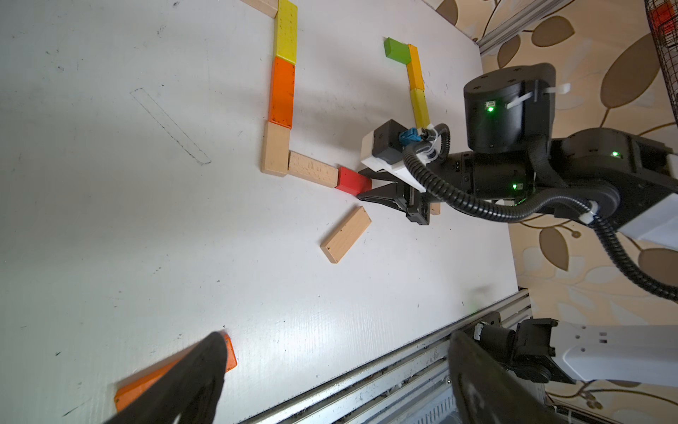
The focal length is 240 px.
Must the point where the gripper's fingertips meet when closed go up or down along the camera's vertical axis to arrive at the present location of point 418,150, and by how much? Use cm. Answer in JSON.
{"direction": "up", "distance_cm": 10.9}

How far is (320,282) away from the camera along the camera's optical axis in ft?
1.02

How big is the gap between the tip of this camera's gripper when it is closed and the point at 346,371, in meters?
0.27

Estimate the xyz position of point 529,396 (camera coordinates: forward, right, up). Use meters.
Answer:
(0.064, 0.052, -0.047)

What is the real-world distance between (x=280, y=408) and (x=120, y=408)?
145mm

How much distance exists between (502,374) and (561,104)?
2.703 feet

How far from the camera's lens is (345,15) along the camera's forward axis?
0.41 meters

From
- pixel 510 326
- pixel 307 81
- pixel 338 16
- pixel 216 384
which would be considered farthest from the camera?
pixel 510 326

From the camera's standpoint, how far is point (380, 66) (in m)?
0.45

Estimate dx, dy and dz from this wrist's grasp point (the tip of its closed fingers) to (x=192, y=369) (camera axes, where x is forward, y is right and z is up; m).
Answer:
(-0.021, -0.045, 0.004)

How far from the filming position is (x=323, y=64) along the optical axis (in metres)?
0.37

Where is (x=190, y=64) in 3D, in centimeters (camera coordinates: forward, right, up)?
(26.3, -16.3, 15.3)

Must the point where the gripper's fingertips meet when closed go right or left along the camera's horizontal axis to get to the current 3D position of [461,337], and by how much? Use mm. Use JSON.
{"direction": "right", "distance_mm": 47}

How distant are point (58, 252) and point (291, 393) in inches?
9.92

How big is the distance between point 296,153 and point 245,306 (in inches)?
7.09

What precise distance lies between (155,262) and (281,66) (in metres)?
0.26

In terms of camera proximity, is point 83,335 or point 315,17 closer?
point 83,335

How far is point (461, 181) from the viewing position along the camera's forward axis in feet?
0.93

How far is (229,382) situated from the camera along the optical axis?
240 millimetres

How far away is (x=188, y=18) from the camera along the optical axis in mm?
268

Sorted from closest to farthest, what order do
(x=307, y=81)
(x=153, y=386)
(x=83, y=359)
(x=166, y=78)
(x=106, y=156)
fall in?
(x=153, y=386)
(x=83, y=359)
(x=106, y=156)
(x=166, y=78)
(x=307, y=81)

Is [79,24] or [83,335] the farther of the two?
[79,24]

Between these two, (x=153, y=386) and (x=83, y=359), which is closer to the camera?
(x=153, y=386)

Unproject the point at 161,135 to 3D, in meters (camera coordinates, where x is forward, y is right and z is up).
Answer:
(0.238, -0.177, 0.071)

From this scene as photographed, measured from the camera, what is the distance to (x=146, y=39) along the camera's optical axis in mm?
242

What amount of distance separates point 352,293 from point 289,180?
0.17 metres

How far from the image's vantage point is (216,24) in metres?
0.28
